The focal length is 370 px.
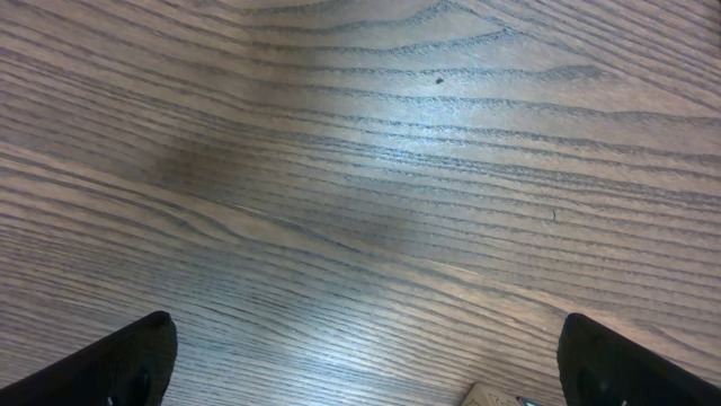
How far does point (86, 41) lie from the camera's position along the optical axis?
0.16 m

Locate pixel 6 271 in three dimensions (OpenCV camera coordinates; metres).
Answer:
(-0.173, 0.033, 0.176)

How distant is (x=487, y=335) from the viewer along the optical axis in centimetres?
20.7

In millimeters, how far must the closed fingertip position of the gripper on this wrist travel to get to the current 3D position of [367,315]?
106

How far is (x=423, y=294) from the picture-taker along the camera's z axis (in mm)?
197

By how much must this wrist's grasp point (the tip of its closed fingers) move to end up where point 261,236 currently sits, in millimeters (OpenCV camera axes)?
(-49, -17, 87)

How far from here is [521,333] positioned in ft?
0.68

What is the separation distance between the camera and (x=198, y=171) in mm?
173

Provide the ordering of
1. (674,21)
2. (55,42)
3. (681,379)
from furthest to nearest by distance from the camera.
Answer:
(674,21)
(55,42)
(681,379)

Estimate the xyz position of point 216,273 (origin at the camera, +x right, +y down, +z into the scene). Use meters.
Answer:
(-0.074, 0.035, 0.185)

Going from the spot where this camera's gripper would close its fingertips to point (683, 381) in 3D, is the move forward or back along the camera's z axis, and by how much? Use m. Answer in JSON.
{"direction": "back", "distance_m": 0.034}

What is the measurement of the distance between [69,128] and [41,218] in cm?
4.6

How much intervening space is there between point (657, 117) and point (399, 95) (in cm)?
13.6

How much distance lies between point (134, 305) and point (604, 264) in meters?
0.25

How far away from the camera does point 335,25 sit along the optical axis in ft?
0.54

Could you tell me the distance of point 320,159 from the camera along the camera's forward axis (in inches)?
6.96

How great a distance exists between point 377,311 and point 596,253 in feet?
0.41

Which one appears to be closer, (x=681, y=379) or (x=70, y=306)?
(x=681, y=379)

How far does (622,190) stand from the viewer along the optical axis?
0.19 m

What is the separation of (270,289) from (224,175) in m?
0.06

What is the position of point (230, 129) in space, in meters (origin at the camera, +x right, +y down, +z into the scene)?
(-0.062, -0.035, 0.170)

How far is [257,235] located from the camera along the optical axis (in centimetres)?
18.2

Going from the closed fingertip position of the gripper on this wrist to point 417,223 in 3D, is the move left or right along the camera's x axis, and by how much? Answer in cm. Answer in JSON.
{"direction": "right", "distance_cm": 2.9}

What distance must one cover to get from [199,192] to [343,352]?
0.11 metres

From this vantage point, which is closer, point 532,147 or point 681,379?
point 681,379

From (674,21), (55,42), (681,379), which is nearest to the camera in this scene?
(681,379)

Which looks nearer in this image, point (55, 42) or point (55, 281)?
point (55, 42)
